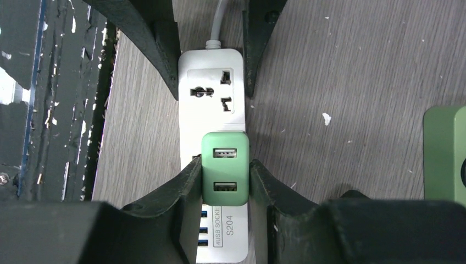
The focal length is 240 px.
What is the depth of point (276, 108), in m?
0.201
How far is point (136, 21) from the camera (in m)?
0.121
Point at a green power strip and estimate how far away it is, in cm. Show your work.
Position in the image: (225, 145)
Endpoints: (225, 131), (225, 205)
Size in the image = 205 - 131 = 74 px
Real size ≈ 3.9 cm
Distance from the camera = focal length * real size / size in the image = 240 * 3.9 / 74 = 12.6 cm
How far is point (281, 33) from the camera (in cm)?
19.7
